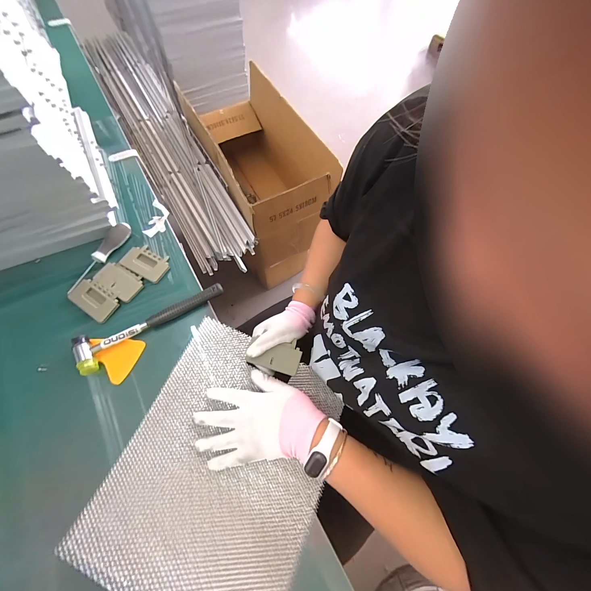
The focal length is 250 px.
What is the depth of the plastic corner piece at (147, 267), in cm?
47.6
